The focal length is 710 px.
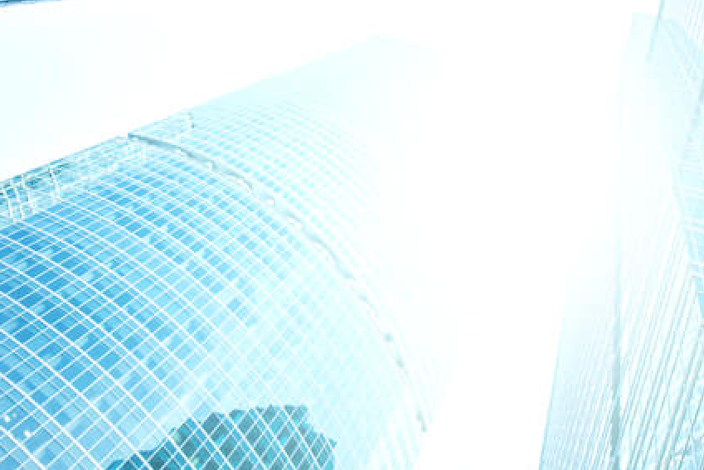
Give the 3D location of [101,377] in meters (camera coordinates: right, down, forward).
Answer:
(-21.01, 11.47, 64.96)

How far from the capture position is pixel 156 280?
254ft

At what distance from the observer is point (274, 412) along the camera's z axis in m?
78.1

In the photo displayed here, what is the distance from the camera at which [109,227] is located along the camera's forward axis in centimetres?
8215

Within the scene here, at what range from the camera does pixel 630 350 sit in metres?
47.0

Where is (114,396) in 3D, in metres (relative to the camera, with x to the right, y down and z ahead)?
(-19.61, 12.92, 64.30)

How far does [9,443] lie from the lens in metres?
56.7

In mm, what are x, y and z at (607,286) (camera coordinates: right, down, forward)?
(25028, 4571, 69036)

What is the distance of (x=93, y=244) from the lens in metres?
78.8

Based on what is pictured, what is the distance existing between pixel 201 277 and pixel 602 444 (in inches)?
1834

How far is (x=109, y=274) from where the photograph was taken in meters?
75.2

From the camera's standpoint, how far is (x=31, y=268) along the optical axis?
238 feet

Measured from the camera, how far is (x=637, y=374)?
42573 millimetres
